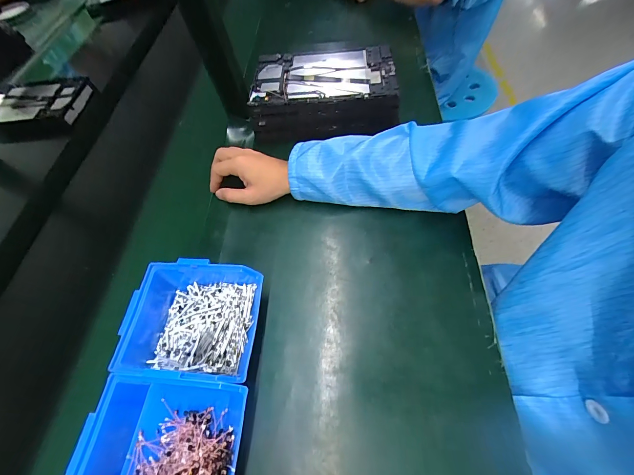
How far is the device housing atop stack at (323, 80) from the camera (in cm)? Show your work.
Endpoints: (253, 81), (395, 70)
Physical span: about 24.6 cm
Apparent span = sqrt((395 - 253)^2 + (81 - 70)^2) = 142 px
Focal length: about 290 px
Depth = focal length * physical span / apparent span = 290 * 24.6 / 142 = 50.2 cm
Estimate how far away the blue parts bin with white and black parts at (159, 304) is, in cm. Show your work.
Endpoints: (127, 310), (256, 329)
Physical span: about 15.4 cm
Apparent span = sqrt((256 - 127)^2 + (329 - 310)^2) = 130 px
Depth = focal length * physical span / apparent span = 290 * 15.4 / 130 = 34.4 cm
